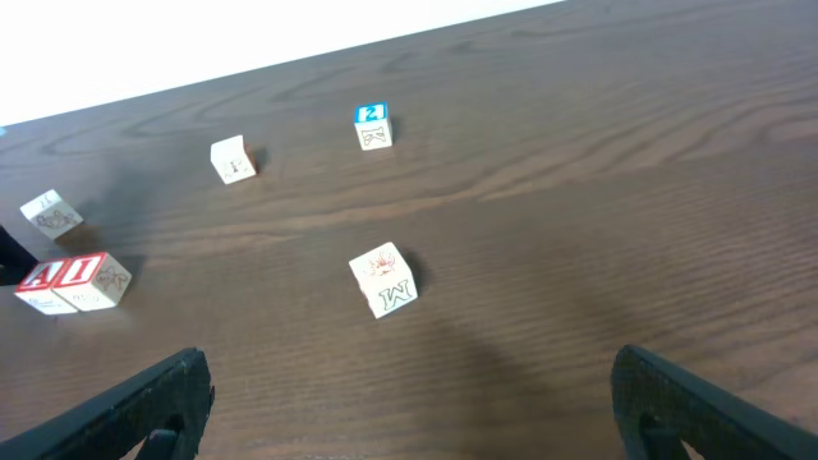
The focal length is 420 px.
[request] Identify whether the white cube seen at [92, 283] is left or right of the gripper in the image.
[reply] Left, I think.
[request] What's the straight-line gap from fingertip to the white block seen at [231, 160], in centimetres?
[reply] Estimated at 33.6 centimetres.
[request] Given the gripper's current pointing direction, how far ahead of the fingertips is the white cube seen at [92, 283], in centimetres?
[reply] Around 17.5 centimetres forward.
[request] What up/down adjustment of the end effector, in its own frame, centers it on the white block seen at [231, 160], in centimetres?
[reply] It's 2.9 centimetres down in the gripper's frame.
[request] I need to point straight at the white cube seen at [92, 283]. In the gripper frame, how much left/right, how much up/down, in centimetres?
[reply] It's 22.2 centimetres left and 8.5 centimetres down in the gripper's frame.
